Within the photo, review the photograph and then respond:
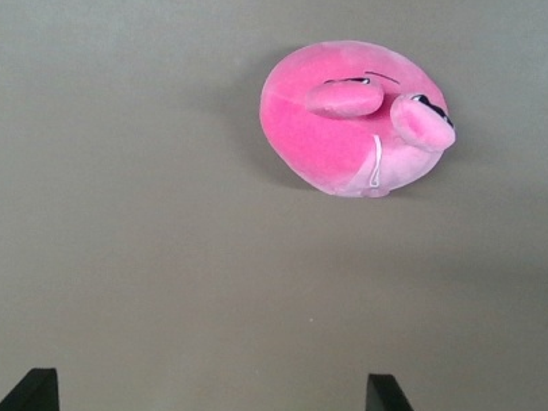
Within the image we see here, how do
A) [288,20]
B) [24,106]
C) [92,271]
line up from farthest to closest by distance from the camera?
[92,271] → [24,106] → [288,20]

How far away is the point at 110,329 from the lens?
0.674 metres

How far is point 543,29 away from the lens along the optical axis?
0.562 meters

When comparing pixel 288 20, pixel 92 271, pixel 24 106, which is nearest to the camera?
pixel 288 20

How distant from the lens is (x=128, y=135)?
2.010ft

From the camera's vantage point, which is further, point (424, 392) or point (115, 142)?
point (424, 392)

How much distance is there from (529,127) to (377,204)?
183mm

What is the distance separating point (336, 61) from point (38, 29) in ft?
1.159

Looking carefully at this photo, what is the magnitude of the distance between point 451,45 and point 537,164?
0.164 metres

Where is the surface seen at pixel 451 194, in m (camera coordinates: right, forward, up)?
(0.202, 0.608, 0.013)

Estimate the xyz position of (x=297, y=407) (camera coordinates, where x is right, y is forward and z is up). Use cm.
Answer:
(3.0, 68.5, -26.4)

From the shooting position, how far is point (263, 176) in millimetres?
615

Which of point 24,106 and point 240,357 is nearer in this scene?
point 24,106

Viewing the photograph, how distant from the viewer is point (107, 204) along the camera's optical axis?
0.634 m

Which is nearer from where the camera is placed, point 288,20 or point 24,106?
point 288,20

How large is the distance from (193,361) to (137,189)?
9.31 inches

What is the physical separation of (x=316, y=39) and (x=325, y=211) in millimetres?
194

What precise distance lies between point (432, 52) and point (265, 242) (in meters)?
0.284

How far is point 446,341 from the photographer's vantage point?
650 mm

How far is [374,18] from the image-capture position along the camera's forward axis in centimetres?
56.8

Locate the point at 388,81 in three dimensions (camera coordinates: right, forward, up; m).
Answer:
(0.100, 0.465, 0.108)

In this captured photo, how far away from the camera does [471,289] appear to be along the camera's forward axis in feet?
2.077

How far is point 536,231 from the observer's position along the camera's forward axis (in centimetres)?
61.2
